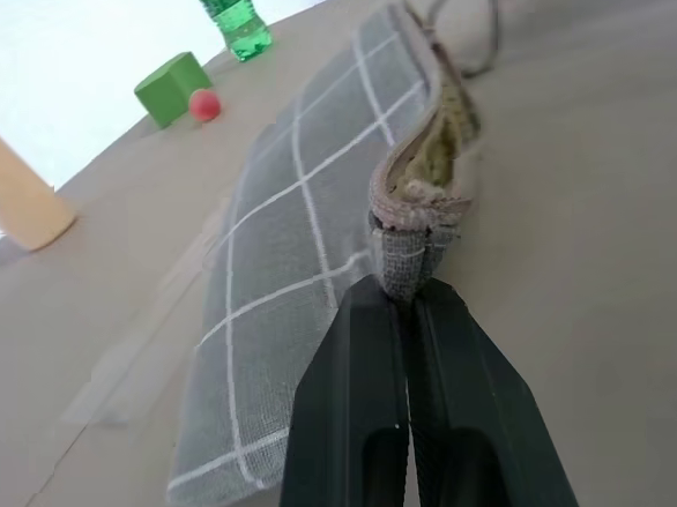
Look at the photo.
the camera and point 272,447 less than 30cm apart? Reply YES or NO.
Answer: YES
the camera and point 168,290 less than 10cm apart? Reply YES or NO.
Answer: NO
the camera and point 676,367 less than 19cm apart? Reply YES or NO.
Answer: YES
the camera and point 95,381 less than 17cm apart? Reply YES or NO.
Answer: NO
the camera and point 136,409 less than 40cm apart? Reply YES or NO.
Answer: YES
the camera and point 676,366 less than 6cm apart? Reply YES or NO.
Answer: NO
